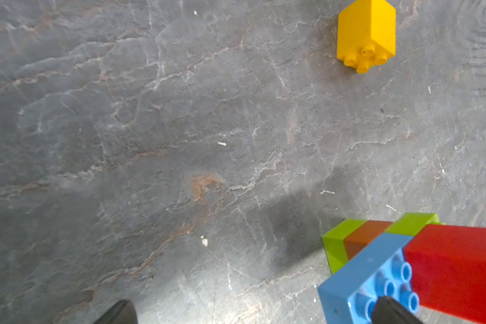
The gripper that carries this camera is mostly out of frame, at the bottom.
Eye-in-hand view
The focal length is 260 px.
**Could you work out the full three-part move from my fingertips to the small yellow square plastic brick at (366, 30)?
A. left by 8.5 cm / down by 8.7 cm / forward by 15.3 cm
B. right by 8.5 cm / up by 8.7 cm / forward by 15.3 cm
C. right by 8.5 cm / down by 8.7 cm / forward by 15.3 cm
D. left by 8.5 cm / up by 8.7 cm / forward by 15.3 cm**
B

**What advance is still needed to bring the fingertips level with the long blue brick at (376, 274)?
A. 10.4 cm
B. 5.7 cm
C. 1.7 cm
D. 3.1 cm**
D

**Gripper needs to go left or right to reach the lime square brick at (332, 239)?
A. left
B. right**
B

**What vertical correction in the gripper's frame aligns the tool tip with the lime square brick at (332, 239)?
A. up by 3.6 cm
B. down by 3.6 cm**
B

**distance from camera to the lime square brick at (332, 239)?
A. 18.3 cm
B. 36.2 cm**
A

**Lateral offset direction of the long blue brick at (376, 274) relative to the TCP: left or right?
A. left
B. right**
B

